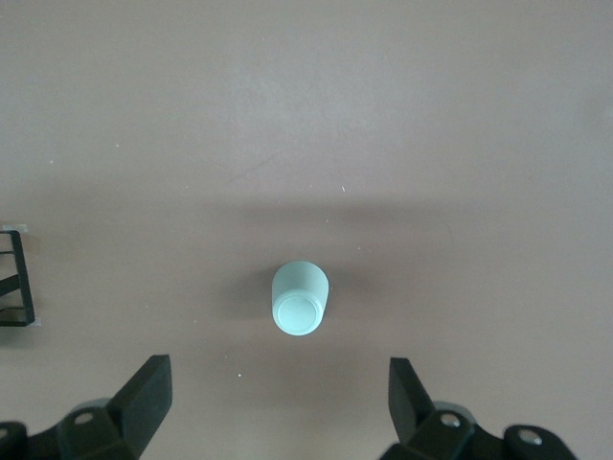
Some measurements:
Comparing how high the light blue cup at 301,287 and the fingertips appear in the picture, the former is higher.
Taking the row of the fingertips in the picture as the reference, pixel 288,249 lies above it.
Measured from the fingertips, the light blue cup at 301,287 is 25.1 cm away.
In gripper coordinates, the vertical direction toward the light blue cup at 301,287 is down.
